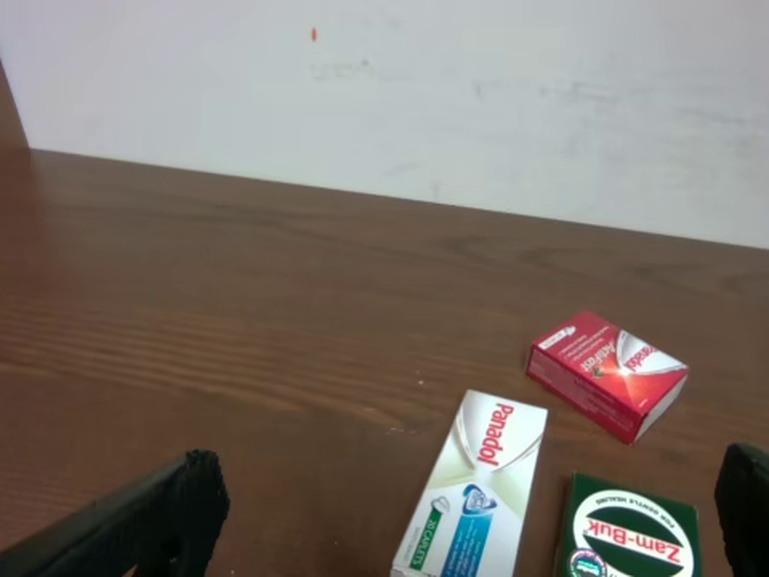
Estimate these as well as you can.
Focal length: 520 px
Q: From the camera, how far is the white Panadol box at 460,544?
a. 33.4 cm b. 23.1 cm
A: b
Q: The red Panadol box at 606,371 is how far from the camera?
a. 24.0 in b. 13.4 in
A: b
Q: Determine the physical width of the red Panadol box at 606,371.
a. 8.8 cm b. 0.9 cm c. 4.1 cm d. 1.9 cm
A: a
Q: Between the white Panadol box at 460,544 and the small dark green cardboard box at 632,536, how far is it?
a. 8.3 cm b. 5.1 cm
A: a
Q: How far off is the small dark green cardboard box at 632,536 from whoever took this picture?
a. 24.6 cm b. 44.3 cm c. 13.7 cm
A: a
